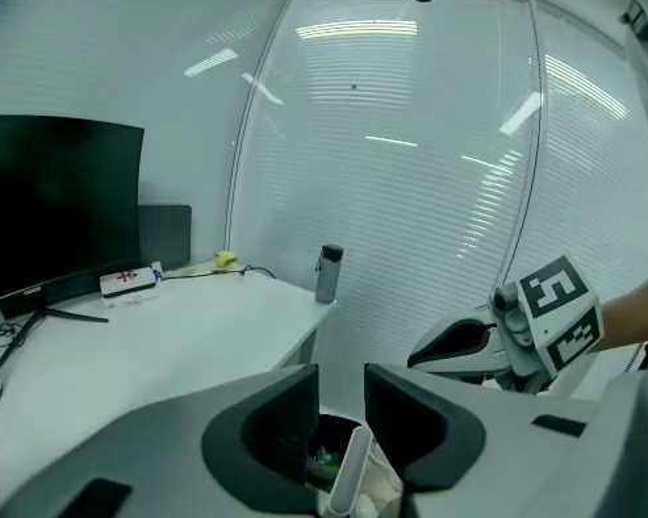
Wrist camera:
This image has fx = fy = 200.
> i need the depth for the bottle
The camera is 25.8 inches from the bottle.
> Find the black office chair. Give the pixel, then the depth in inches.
I can't see the black office chair here.
